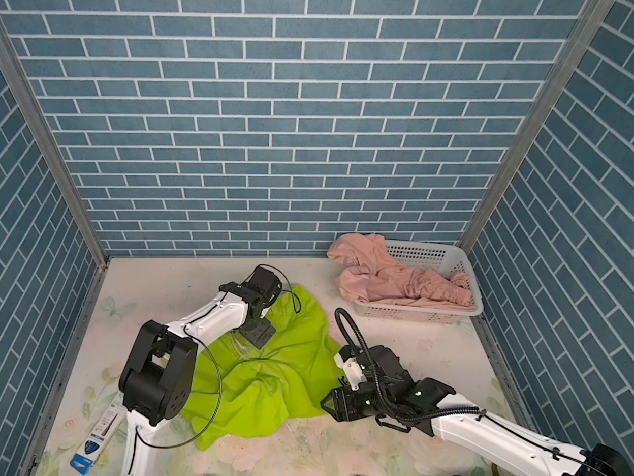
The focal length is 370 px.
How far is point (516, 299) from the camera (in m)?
0.993
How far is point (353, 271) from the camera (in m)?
1.038
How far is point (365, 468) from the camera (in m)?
0.828
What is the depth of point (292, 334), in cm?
105.2
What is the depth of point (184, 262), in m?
1.249
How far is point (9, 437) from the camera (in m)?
0.832
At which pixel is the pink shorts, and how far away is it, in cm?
(365, 271), 110.2 cm
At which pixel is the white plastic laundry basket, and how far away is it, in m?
(450, 259), 1.149 m
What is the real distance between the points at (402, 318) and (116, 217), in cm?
91.6
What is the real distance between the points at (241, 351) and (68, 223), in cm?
63.5
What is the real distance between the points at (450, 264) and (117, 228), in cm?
105.1
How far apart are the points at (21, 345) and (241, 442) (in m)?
0.563
